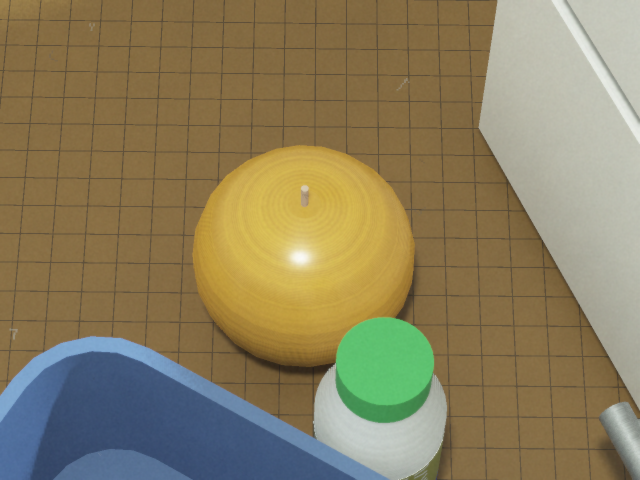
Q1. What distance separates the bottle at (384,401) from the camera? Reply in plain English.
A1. Depth: 62.0 centimetres.

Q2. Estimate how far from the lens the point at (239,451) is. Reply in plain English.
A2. The camera is 67.5 centimetres from the point at (239,451).

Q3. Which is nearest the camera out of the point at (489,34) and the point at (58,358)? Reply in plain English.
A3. The point at (58,358) sits closer.

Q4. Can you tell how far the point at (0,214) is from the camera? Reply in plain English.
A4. 77.8 centimetres.

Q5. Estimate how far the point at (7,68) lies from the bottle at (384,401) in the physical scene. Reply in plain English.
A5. 26.5 centimetres

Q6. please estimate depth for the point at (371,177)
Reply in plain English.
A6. Approximately 71.5 centimetres.

